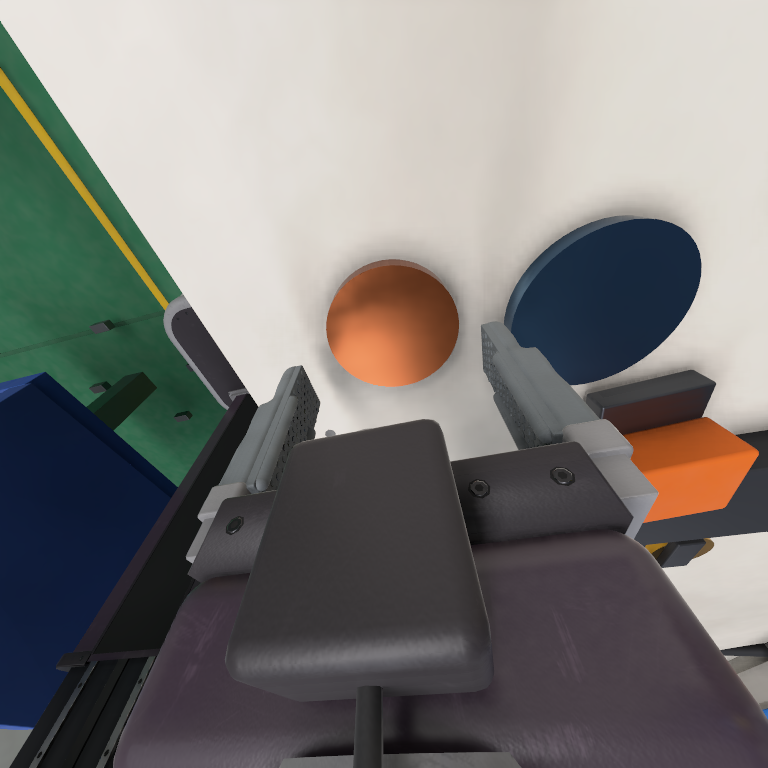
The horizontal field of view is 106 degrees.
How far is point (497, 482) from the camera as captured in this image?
65 mm

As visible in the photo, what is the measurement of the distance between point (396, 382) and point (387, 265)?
7.3cm

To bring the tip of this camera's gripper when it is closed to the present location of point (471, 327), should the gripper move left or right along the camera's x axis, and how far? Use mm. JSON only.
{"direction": "right", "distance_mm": 49}

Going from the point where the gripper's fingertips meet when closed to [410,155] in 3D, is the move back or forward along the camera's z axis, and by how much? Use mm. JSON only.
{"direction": "back", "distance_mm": 30}

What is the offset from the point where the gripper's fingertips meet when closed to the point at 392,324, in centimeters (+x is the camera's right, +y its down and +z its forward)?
(0.0, -2.4, 0.5)

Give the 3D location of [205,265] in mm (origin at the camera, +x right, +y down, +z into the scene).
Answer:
(-96, -63, 155)

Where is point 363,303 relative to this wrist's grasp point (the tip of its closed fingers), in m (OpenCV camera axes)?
(-0.016, -0.034, -0.002)

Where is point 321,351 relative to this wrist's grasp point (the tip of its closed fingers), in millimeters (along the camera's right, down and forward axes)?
(-46, -12, 29)

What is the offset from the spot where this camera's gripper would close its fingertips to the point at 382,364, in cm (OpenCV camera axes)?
(-0.6, -0.3, 2.1)

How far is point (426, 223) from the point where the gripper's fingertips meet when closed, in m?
0.074

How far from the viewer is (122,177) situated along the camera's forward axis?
0.132 metres

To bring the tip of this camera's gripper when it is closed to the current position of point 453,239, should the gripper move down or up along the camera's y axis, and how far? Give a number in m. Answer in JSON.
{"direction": "up", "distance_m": 0.065}

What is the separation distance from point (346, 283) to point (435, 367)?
73 mm

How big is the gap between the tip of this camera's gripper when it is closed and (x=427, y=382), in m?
0.052

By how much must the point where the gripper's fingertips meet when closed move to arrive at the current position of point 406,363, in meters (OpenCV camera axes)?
(0.009, -0.003, 0.021)

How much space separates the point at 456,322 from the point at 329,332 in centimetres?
7.2

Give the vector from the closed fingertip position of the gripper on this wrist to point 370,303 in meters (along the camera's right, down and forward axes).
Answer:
(-0.012, -0.034, -0.002)

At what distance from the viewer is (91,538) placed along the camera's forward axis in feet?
2.182

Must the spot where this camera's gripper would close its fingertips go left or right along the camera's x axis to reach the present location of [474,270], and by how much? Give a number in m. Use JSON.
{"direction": "right", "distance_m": 0.044}

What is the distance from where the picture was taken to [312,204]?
5.45 inches
